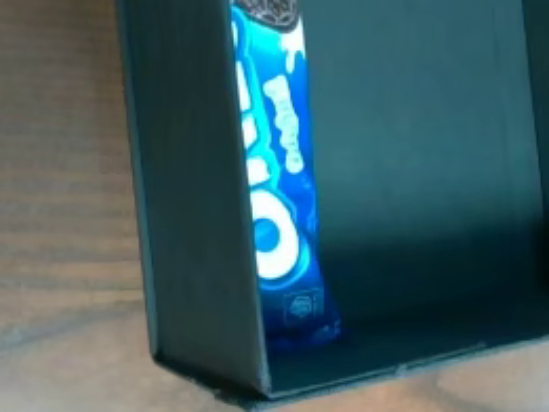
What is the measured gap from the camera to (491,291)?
315 mm

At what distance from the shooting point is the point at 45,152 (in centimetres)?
22.8

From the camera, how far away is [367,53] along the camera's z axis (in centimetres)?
29.2

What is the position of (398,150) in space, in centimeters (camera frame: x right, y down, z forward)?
(5.2, -2.4, 29.7)

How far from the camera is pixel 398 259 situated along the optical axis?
11.58 inches

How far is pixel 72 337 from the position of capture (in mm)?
229

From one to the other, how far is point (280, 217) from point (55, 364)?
9.1 cm

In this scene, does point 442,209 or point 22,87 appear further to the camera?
point 442,209

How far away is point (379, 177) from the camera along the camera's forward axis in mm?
292

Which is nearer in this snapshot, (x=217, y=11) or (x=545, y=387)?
(x=217, y=11)

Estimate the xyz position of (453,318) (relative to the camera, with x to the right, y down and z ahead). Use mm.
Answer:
(67, 42, 261)

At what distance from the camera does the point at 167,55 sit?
8.14 inches

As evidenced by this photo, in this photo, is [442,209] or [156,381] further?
[442,209]

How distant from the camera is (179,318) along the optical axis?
0.21m

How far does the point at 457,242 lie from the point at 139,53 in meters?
0.17

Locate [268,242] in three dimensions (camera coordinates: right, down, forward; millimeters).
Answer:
(-2, 12, 220)

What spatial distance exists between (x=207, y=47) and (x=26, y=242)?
0.09 m

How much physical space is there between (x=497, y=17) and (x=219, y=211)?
8.14 inches

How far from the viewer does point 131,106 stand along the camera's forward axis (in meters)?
0.24

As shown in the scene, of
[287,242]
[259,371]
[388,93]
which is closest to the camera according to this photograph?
[259,371]

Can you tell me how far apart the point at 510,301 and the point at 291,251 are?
11.2 centimetres

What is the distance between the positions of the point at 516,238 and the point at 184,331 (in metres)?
0.18

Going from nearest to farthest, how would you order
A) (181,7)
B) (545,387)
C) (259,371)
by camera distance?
(259,371) < (181,7) < (545,387)
